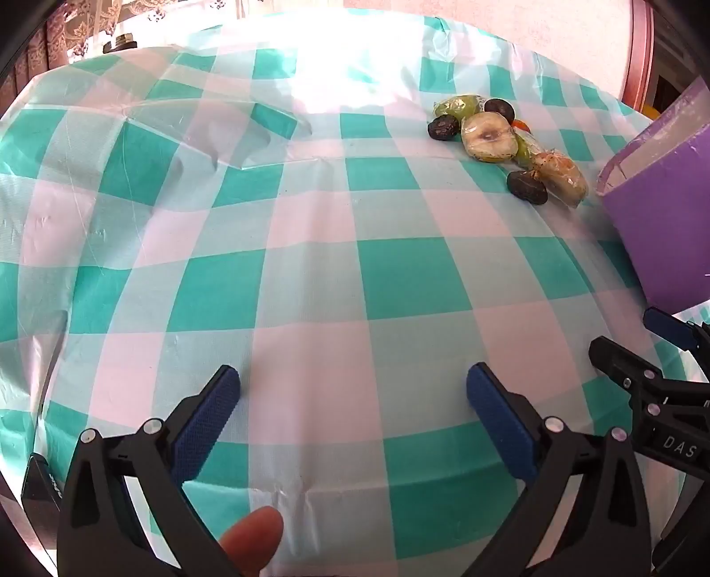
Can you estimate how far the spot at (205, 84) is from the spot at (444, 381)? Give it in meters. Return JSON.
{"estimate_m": 0.347}
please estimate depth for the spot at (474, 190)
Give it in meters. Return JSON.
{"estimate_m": 0.203}
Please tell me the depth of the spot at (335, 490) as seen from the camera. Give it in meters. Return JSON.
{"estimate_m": 0.085}
